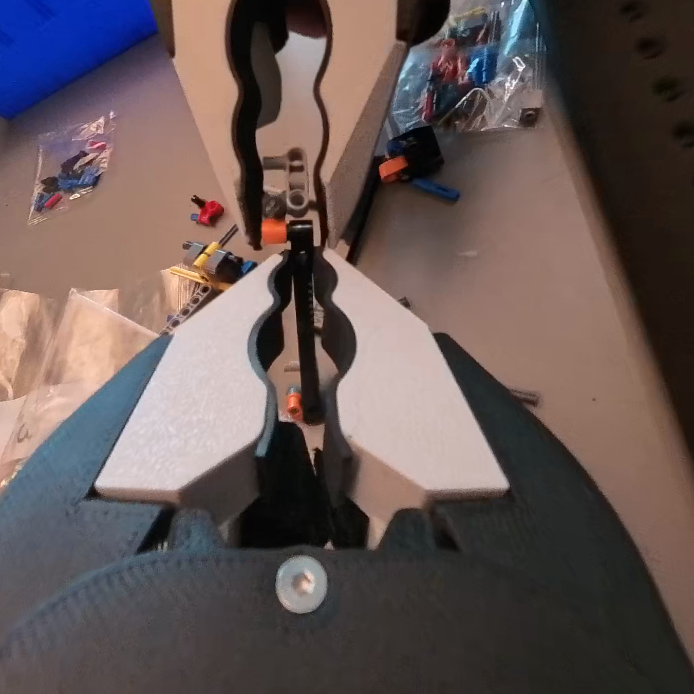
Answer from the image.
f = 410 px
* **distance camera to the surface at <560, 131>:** 0.20 metres
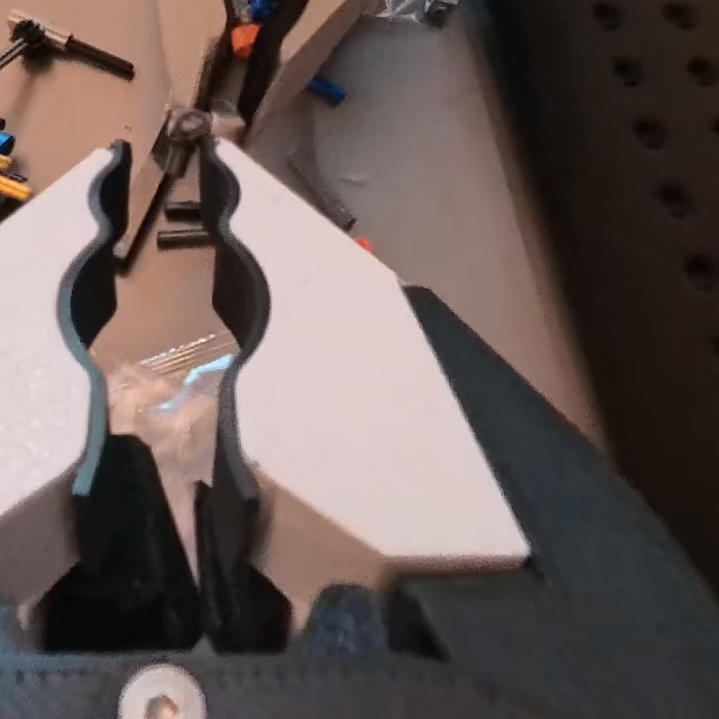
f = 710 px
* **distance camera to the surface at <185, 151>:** 0.15 metres
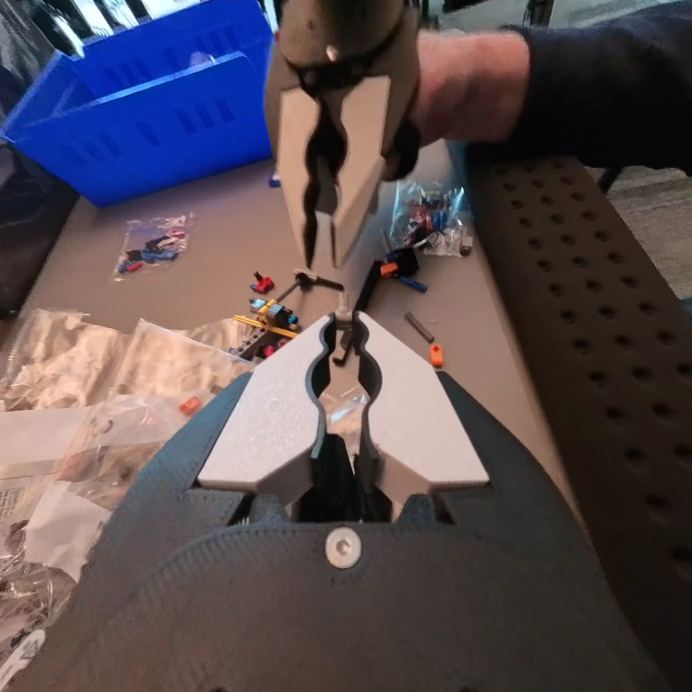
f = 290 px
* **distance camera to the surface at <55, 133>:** 0.31 metres
